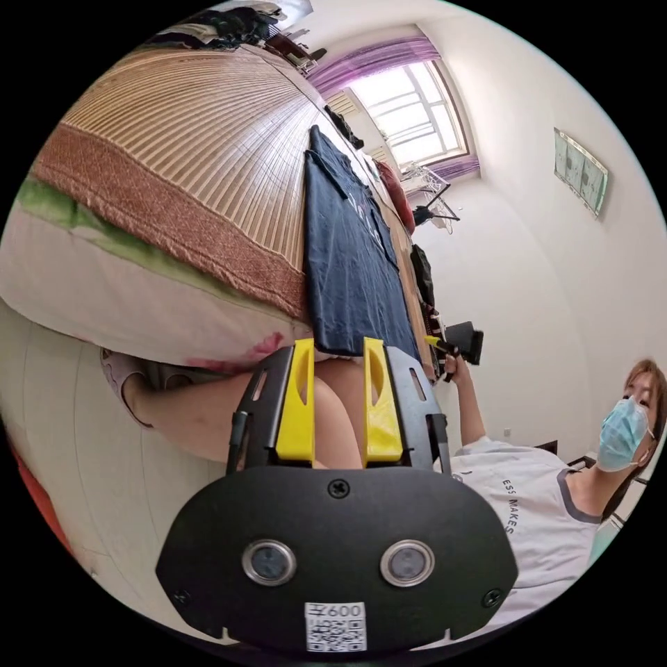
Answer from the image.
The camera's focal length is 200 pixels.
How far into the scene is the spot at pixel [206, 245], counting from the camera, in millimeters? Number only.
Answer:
189
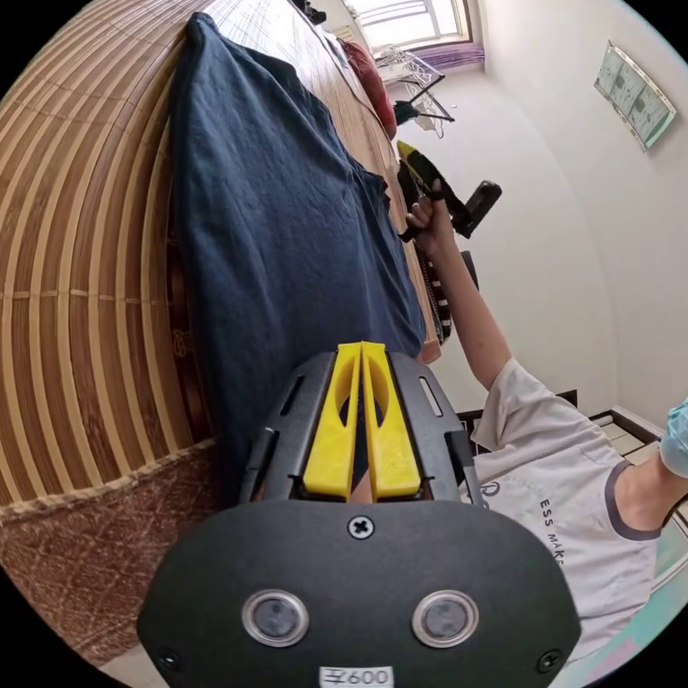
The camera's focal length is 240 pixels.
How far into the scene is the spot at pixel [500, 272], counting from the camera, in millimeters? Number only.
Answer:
2865
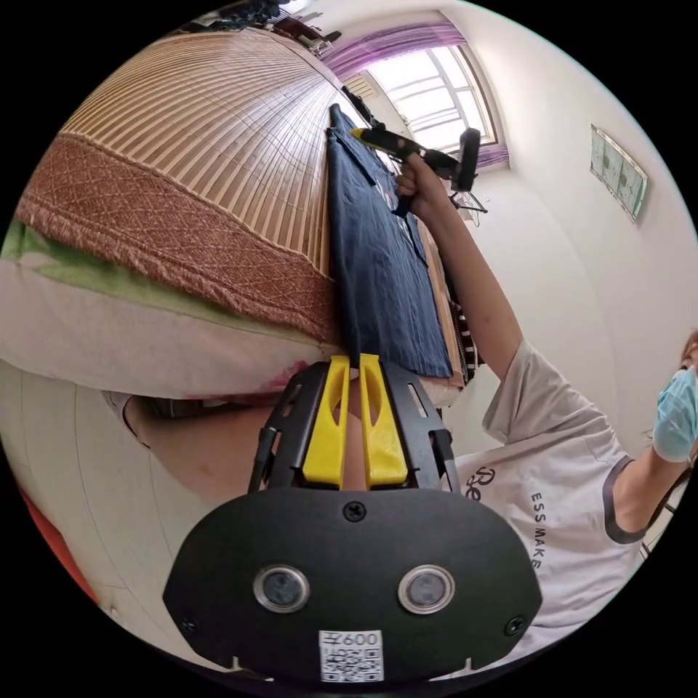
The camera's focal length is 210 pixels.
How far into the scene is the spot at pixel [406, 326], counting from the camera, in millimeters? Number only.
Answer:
470
